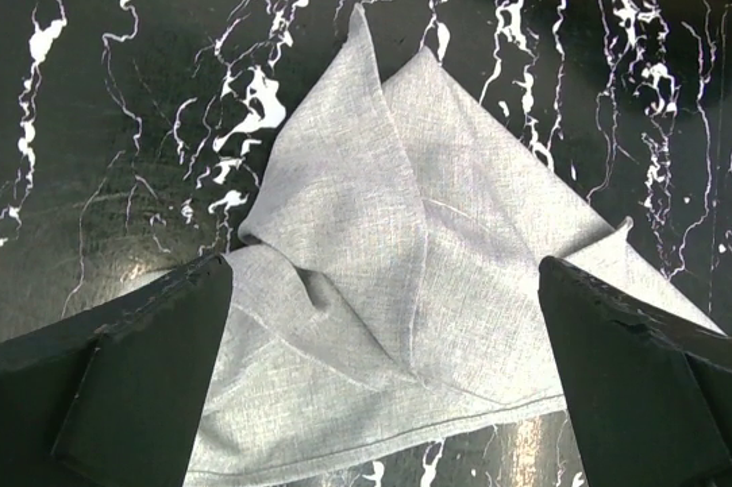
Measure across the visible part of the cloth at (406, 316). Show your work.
True size ≈ 26.5 cm
Edges: (261, 484), (539, 163)
Size in the image = √((539 - 261)² + (484 - 163)²) = 425 px
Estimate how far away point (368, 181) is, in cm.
29.5
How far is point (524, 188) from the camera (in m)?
0.361
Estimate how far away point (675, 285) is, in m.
0.394
